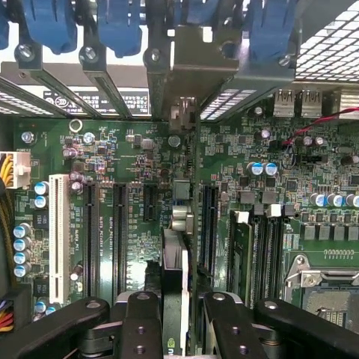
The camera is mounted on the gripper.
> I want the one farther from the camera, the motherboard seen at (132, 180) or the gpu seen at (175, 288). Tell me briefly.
The motherboard is farther.
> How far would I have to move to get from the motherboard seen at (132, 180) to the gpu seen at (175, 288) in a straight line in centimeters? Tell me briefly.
Looks like 10.1 centimetres.
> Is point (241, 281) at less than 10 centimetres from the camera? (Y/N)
N
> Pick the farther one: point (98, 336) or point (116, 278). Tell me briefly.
Point (116, 278) lies farther out.
